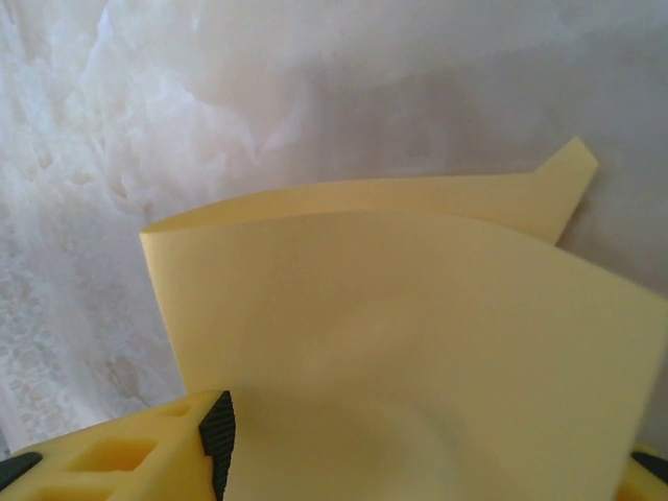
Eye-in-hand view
Query: camera to the point at 291,315 distance pls
Give it in metres. Roughly is fine. Leave out the unit.
Result: 0.09
Query: what depth is the point at 338,64 at
Give it in metres. Roughly is fine. Leave out the unit.
Result: 0.09
Query: How far is the point at 422,436 located from the point at 360,461? Give it in metres. Roughly is fine. Leave out the unit.
Result: 0.02
Query: I want to know how far the point at 112,425 is from the camera. Give it in metres. Roughly is fine. Leave out the unit.
Result: 0.07
Query: Depth of the point at 360,461 from the viewer? Give it in metres. Roughly is fine. Leave out the unit.
Result: 0.09
